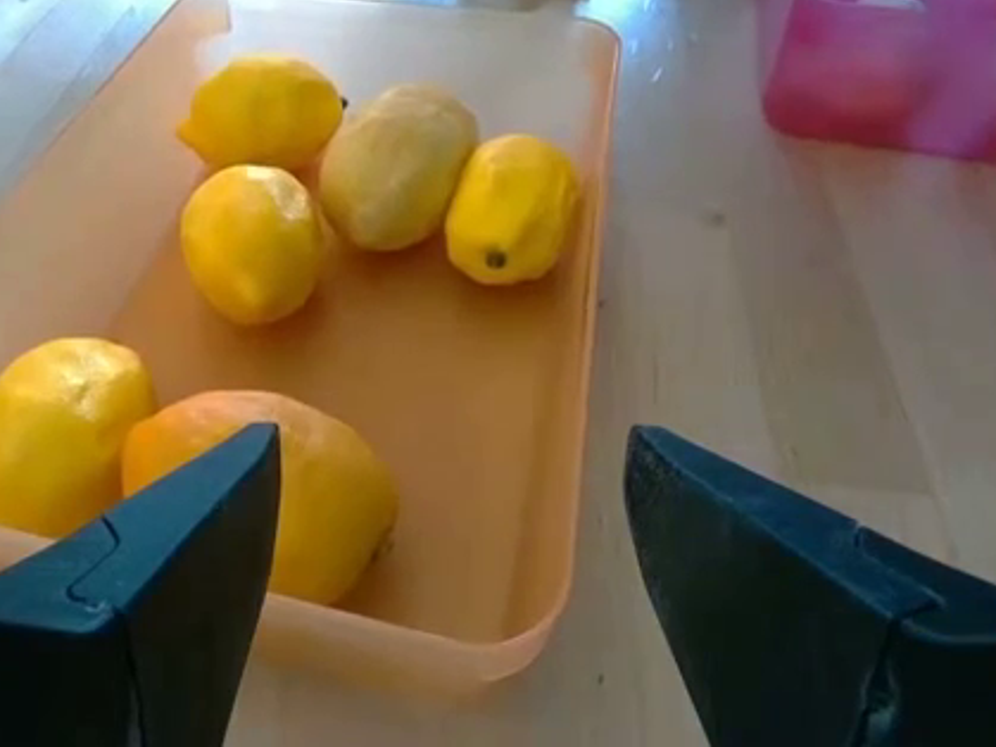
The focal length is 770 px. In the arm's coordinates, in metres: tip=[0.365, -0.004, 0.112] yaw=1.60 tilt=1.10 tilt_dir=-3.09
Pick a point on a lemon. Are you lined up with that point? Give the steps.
Lemon: pixel (65, 400)
Where the gripper would land if lowered vertically: (448, 627)
Gap right in the picture: about -0.099 m
Gap up in the picture: about 0.065 m
Picture right, in the arm's axes = (cos(yaw), sin(yaw)) = (cos(1.60), sin(1.60)) = (-0.029, 1.000)
Picture up, in the arm's axes = (-sin(yaw), cos(yaw)) = (-1.000, -0.029)
Move = gap right * picture right + gap up * picture up = -0.099 * (-0.029, 1.000) + 0.065 * (-1.000, -0.029) = (-0.062, -0.101) m
Goal = tip + move = (0.365, -0.004) + (-0.062, -0.101) = (0.303, -0.105) m
Distance to move = sqrt((-0.062)^2 + (-0.101)^2) = 0.119 m
Lined up (within 0.02 m)? 0.119 >= 0.02, so no
